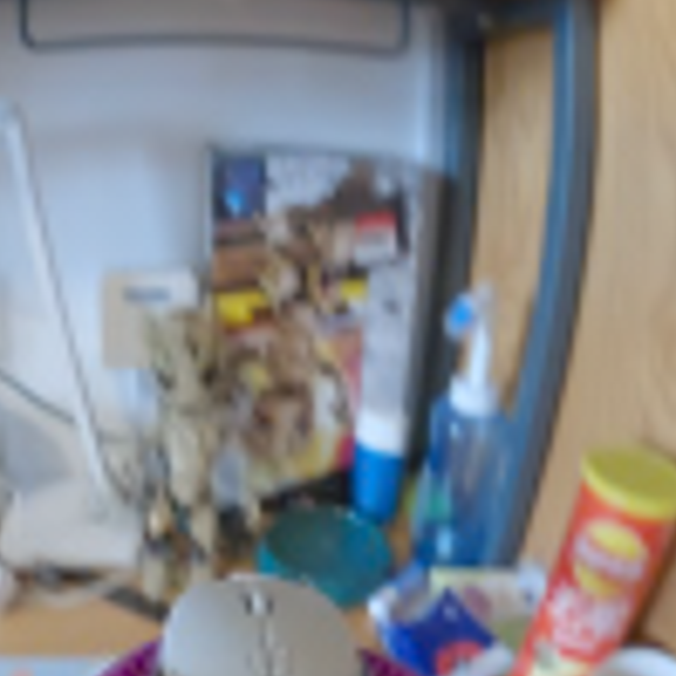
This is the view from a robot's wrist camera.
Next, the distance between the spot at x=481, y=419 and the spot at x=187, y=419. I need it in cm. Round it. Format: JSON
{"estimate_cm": 24}
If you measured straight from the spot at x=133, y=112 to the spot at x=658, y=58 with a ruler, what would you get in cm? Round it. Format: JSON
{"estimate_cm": 44}
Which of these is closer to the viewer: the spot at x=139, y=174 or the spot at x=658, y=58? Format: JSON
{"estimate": "spot at x=658, y=58"}
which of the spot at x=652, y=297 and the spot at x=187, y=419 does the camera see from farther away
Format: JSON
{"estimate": "spot at x=187, y=419"}
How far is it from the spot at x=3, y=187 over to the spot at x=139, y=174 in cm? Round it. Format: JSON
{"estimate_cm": 13}
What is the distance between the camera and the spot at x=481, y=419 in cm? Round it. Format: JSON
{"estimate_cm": 48}
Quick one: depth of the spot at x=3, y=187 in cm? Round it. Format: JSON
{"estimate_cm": 49}
